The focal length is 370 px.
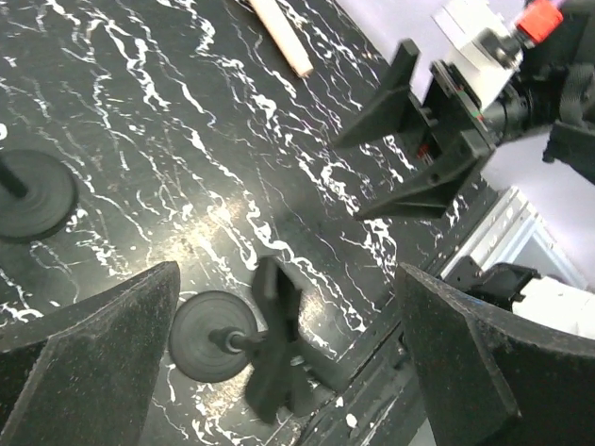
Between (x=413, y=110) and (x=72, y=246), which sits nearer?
(x=413, y=110)

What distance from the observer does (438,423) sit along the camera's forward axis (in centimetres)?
10.5

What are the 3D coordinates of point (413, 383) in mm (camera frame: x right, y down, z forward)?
(169, 233, 535)

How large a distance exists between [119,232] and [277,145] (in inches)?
9.93

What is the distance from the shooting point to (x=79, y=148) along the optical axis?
0.457 m

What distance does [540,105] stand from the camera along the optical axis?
315 millimetres

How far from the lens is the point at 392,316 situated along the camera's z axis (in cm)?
55.4

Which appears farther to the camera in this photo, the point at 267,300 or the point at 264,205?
the point at 264,205

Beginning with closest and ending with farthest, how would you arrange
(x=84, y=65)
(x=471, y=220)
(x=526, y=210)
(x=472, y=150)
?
1. (x=472, y=150)
2. (x=84, y=65)
3. (x=471, y=220)
4. (x=526, y=210)

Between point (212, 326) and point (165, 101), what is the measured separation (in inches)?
12.36

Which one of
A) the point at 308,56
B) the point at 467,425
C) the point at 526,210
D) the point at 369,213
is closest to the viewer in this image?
the point at 467,425

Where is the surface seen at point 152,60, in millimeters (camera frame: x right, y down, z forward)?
(-207, -231, 520)

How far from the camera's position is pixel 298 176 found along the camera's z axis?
554mm

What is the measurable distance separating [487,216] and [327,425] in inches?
17.93

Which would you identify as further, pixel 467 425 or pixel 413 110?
pixel 413 110

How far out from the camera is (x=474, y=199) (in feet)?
2.199

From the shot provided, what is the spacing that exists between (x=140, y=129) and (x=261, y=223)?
0.206 m

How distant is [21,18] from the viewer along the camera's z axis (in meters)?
0.472

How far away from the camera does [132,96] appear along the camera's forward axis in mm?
497

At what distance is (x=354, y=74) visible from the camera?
0.641 meters

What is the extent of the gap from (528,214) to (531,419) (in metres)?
0.752

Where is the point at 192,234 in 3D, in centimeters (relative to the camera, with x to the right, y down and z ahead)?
(-13.7, 1.5, 47.9)
